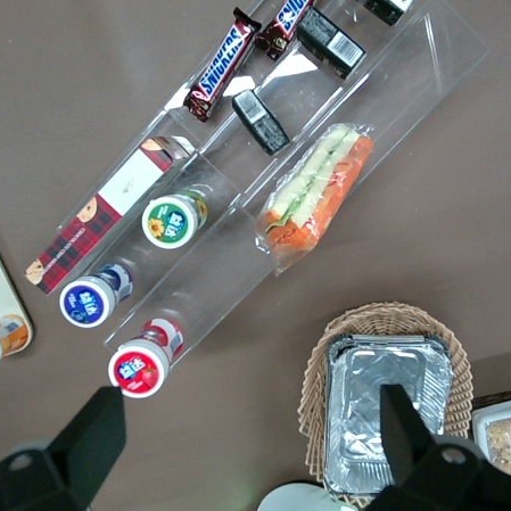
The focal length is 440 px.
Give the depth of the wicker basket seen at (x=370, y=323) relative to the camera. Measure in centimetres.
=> 60.8 centimetres
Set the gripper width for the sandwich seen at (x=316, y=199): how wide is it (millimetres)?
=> 57 millimetres
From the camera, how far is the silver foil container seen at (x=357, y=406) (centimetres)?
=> 60.7 centimetres
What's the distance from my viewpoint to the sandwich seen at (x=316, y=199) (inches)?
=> 15.1 inches
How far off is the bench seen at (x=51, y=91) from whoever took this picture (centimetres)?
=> 59.9 centimetres
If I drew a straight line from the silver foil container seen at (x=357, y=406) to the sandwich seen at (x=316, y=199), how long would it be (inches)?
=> 14.0 inches
